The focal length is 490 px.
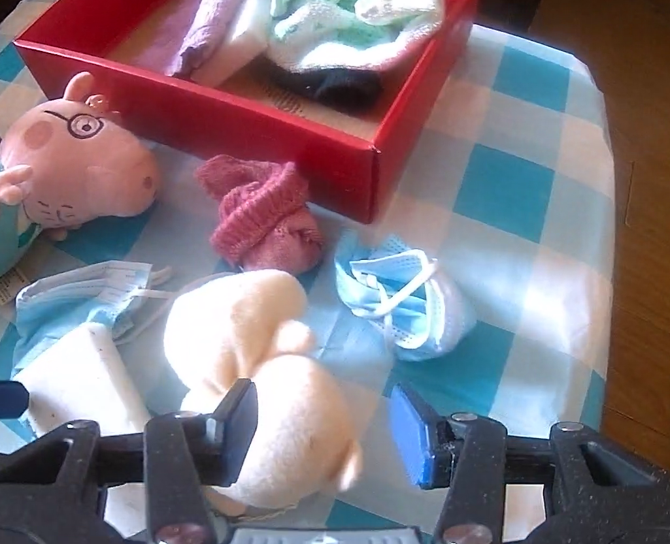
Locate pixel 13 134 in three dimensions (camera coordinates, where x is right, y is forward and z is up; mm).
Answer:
(-182, 225, 79)

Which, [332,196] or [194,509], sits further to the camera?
[332,196]

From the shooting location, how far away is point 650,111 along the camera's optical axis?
26.30 inches

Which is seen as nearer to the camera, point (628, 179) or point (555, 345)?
point (555, 345)

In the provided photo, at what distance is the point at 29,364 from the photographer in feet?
0.699

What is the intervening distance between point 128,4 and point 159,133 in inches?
6.48

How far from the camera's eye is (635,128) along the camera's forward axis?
64.9 cm

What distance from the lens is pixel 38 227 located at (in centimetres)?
24.8

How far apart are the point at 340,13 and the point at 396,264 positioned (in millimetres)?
160

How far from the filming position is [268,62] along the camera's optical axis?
0.300 metres

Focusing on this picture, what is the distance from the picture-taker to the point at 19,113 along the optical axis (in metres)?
0.325

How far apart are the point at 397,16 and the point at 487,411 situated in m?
0.215

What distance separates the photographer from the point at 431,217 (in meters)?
0.274

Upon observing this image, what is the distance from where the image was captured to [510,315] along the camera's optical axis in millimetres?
250

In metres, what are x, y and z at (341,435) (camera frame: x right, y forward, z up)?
(0.003, 0.186, -0.065)

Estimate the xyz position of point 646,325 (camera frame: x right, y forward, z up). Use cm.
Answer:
(39.1, 52.0, -6.5)

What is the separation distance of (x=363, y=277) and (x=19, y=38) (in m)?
0.300

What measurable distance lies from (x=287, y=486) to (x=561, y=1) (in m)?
0.980

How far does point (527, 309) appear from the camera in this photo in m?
0.251

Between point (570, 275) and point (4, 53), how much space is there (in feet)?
1.689

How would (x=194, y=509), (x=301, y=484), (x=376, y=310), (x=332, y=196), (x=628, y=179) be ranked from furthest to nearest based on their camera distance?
(x=628, y=179) → (x=332, y=196) → (x=376, y=310) → (x=301, y=484) → (x=194, y=509)

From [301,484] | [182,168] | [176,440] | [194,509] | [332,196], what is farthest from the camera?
[182,168]
